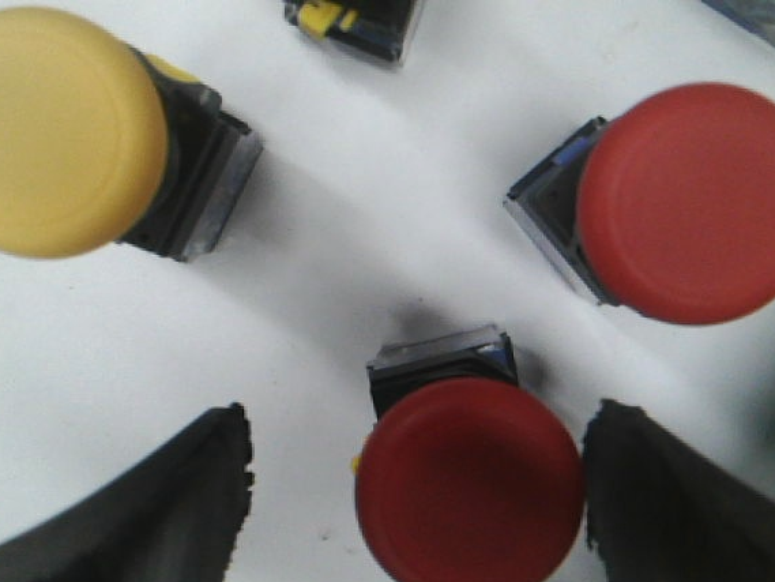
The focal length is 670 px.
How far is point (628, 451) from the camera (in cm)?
11.0
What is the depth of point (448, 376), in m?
0.15
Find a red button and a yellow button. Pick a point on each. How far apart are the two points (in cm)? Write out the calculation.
Red button: at (469, 488), depth ≈ 10.8 cm
Yellow button: at (64, 130), depth ≈ 10.1 cm
Offset across the image ≈ 8.3 cm
Depth offset = 10.8 - 10.1 = 0.7 cm
Distance = sqrt(offset across the image^2 + depth offset^2) = sqrt(8.3^2 + 0.7^2) = 8.3 cm
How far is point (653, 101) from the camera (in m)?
0.10
